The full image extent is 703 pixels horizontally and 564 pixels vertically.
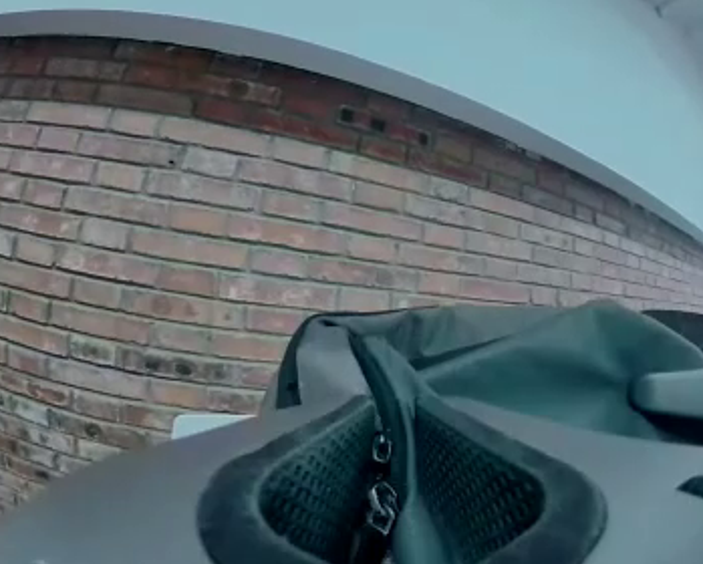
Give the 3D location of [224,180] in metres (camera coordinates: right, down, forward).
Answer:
(-0.254, -0.196, 0.565)

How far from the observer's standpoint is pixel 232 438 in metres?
0.085

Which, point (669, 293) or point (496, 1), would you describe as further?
point (669, 293)

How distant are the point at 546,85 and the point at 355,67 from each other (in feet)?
1.707

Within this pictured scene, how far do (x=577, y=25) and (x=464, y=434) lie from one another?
125.5 cm

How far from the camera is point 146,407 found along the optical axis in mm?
548

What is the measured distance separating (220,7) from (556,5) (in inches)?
39.16

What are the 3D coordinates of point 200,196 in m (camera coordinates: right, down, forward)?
(-0.298, -0.161, 0.557)

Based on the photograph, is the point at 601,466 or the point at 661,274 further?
the point at 661,274

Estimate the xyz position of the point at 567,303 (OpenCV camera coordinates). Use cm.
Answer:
(65.6, 7.8, 80.0)

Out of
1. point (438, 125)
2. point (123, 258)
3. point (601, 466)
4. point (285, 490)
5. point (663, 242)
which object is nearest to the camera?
point (601, 466)

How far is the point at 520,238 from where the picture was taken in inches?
29.16

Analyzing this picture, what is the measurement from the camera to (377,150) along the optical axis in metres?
0.634

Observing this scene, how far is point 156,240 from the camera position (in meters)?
0.541

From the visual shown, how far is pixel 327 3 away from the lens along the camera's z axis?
45.7 cm

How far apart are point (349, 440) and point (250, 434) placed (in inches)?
1.33

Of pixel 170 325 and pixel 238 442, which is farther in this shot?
pixel 170 325

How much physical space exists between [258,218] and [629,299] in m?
1.302

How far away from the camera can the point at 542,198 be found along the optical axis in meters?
0.756

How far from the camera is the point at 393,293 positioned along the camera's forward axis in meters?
0.661

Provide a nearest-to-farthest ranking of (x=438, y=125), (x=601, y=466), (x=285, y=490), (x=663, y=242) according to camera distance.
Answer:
(x=601, y=466)
(x=285, y=490)
(x=438, y=125)
(x=663, y=242)

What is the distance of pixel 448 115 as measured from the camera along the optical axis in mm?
616

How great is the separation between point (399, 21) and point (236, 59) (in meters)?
0.359
